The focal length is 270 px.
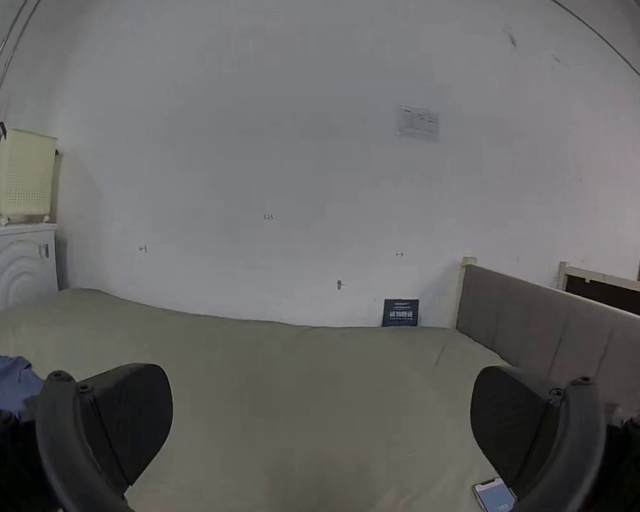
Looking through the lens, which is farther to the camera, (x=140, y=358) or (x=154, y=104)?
(x=154, y=104)

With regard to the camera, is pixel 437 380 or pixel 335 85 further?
pixel 335 85

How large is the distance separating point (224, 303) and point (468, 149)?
1417 mm

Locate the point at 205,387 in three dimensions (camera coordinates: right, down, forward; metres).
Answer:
(-0.302, 0.352, 0.623)

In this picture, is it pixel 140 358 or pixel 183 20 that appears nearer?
pixel 140 358

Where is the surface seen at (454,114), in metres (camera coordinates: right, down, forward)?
(0.687, -0.710, 1.134)

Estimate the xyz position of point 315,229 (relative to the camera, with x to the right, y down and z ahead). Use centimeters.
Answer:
(-1.9, -11.6, 118.0)

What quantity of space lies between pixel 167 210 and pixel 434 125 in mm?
1354

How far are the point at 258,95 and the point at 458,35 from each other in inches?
47.72

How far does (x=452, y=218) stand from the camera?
3.946 feet

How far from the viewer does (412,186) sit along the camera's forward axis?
1175 mm

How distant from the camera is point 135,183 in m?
1.108

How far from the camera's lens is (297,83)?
108.3 cm

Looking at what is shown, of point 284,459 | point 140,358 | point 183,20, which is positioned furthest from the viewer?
point 183,20

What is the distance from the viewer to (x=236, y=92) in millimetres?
1074

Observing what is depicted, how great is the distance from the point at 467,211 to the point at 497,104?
0.678 m

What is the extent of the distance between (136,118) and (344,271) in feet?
4.297

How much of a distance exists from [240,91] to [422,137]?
2.936ft

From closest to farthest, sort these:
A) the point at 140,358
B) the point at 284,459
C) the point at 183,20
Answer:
the point at 284,459 < the point at 140,358 < the point at 183,20

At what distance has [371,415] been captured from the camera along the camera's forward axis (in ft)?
1.904

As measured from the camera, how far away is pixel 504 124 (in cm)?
114.8

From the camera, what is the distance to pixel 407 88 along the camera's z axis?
3.633 feet

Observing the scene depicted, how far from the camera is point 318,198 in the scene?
1.163 metres
